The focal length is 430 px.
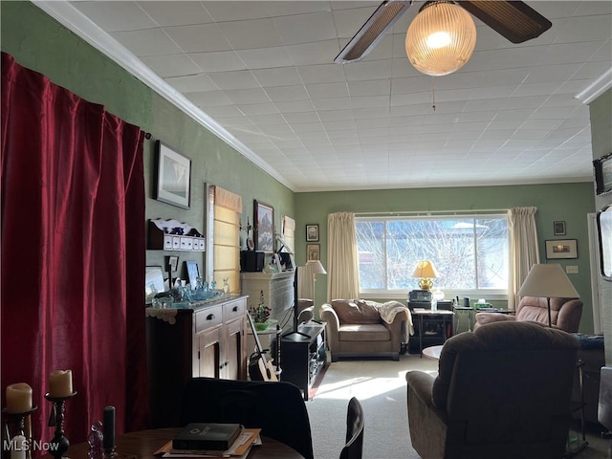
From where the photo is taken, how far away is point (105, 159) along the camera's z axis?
2270mm

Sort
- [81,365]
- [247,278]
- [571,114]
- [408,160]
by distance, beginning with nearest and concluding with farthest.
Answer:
[81,365] < [571,114] < [247,278] < [408,160]

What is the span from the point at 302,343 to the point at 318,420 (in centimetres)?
87

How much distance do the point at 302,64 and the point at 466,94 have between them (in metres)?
1.37

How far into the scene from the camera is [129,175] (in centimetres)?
249

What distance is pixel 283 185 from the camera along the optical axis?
6949 mm

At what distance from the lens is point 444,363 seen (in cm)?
241

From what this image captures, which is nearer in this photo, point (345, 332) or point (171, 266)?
point (171, 266)

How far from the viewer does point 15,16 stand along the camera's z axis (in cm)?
180

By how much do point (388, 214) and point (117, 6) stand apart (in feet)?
19.7

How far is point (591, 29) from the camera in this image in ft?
7.78

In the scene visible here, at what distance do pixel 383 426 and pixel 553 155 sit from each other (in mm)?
3980

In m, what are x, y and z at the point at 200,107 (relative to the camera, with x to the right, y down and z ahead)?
(-0.87, -1.00, 3.49)

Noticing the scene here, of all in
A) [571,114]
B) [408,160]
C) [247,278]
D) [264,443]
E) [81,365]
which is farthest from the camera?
[408,160]

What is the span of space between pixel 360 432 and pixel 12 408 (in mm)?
977

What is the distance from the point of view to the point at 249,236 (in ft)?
16.3

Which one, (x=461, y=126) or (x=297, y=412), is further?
(x=461, y=126)

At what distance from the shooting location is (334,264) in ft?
24.5

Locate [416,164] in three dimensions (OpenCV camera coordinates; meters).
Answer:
(1.52, -0.89, 5.86)

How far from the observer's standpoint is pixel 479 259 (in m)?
7.23

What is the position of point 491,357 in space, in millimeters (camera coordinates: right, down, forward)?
(1019, 703, 2342)

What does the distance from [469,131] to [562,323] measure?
255 centimetres

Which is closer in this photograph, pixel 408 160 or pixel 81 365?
pixel 81 365
